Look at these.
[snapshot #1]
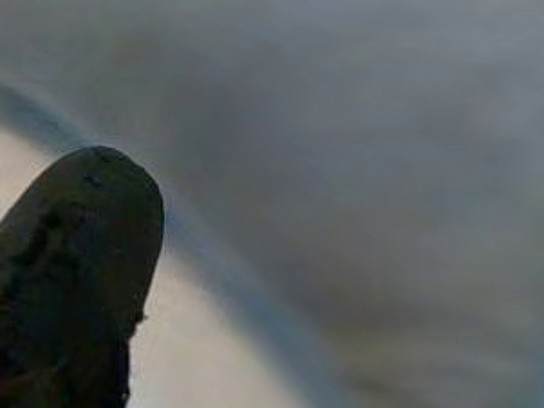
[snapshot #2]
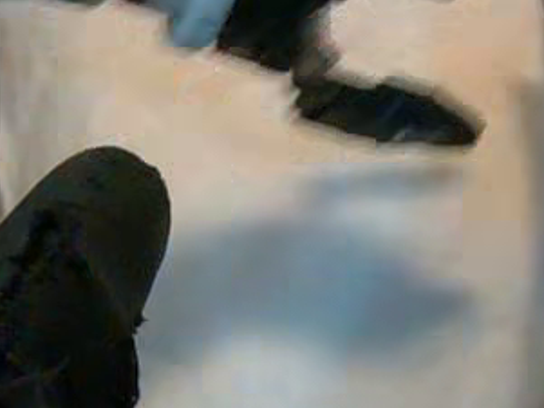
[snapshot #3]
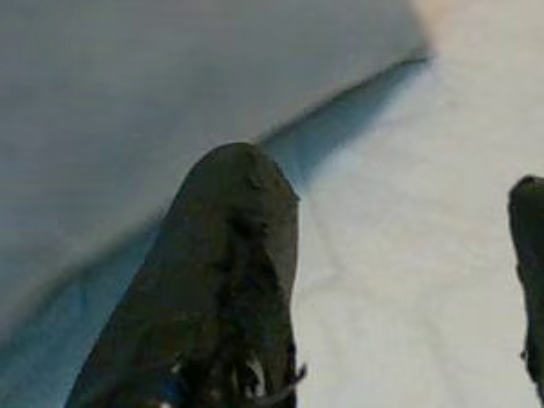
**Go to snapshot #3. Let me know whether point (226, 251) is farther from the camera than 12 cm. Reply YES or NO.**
NO.

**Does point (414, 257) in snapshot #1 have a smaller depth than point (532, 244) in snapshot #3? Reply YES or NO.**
NO.

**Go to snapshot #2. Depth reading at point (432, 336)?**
30.3 cm.

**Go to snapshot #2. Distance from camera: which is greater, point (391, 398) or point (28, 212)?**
Point (391, 398).

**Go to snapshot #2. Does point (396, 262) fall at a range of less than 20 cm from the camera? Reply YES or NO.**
NO.

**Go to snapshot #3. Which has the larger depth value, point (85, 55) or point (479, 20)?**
Point (479, 20).

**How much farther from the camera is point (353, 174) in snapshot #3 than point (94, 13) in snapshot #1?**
6.0 cm.

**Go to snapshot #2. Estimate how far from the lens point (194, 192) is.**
37.0 cm.

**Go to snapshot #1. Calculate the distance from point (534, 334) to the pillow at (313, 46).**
10.7 cm.

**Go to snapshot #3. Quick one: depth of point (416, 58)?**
39.1 cm.

